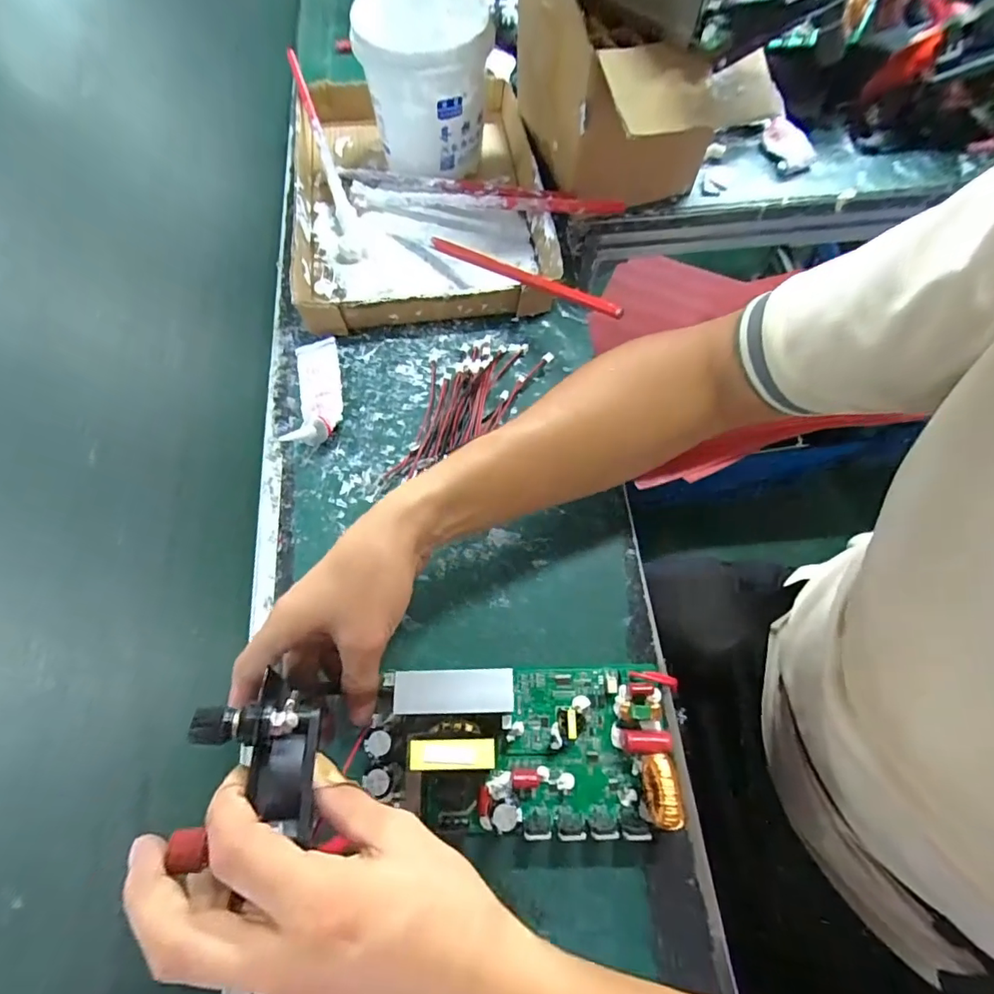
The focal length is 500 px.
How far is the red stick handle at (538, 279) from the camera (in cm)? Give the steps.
Opposite edges: (432, 242), (622, 314)
True size ≈ 17.4 cm
Size in pixels = sqrt((622 - 432)^2 + (314 - 242)^2) = 203 px
Depth = focal length * true size / size in pixels = 500 * 17.4 / 203 = 42.9 cm
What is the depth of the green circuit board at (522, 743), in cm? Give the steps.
Opposite edges: (360, 749), (672, 749)
True size ≈ 18.8 cm
Size in pixels = 672 - 360 = 312 px
Depth = focal length * true size / size in pixels = 500 * 18.8 / 312 = 30.1 cm
